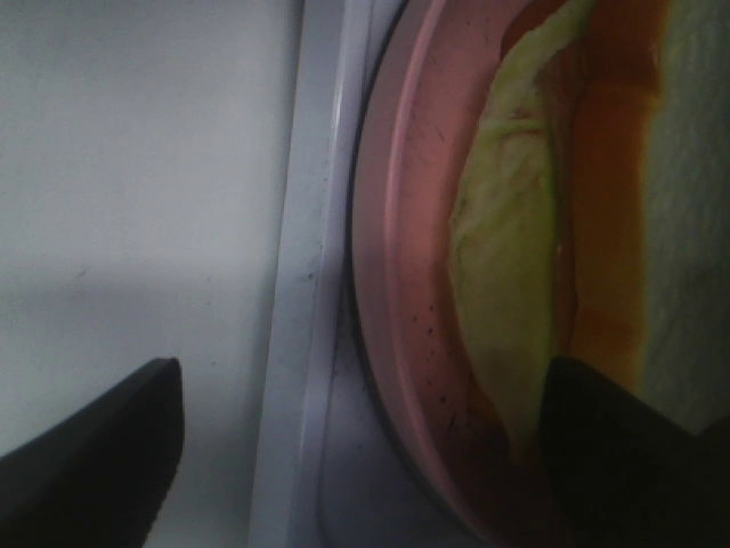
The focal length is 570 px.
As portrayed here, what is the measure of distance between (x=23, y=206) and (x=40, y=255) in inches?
0.58

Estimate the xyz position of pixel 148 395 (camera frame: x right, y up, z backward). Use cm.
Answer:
(-3.8, -2.5, -10.0)

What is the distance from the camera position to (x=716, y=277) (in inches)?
5.97

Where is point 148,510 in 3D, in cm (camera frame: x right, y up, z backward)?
(-3.8, -4.6, -10.2)

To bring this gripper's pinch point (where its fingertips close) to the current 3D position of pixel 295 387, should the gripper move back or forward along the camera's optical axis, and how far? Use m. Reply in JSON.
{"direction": "forward", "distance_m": 0.042}

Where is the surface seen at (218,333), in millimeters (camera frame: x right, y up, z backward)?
(-50, -28, -196)

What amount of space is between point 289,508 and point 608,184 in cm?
12.2

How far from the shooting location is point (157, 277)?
0.604 feet

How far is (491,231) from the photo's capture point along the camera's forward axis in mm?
157

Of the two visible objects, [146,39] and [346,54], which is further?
[146,39]

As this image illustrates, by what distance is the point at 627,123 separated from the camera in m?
0.142

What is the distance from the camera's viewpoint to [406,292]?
15.6 cm

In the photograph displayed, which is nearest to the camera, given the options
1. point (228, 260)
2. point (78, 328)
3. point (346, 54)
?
point (346, 54)

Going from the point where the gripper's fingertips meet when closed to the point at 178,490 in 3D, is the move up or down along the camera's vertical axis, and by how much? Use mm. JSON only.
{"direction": "down", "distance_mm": 49}

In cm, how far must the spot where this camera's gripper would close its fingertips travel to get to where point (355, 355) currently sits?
4.9

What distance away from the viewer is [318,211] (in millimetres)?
156

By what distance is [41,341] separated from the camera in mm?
170

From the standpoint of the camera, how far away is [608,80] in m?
0.146

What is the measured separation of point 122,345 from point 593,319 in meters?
0.140

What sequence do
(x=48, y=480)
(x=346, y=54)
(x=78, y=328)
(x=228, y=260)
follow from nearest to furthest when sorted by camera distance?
(x=48, y=480)
(x=346, y=54)
(x=78, y=328)
(x=228, y=260)

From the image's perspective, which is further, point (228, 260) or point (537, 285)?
point (228, 260)

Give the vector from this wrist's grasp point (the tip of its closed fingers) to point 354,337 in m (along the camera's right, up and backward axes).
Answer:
(-0.003, 0.006, -0.047)

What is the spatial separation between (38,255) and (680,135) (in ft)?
0.580

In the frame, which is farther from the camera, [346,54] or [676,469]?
[346,54]

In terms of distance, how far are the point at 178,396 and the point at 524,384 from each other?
94mm

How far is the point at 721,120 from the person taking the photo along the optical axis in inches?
5.63

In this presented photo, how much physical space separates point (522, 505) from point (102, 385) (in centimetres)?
13.1
